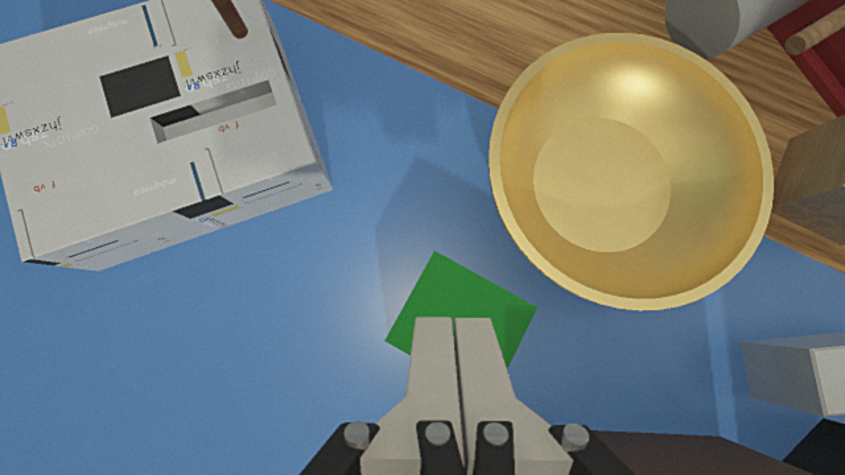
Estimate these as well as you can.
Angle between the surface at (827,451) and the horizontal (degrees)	90 degrees
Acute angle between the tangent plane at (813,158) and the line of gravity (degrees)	0 degrees
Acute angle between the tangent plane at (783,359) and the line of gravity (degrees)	0 degrees
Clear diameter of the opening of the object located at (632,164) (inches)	4 inches
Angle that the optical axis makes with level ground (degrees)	81 degrees
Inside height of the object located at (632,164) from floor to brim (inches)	1 inch
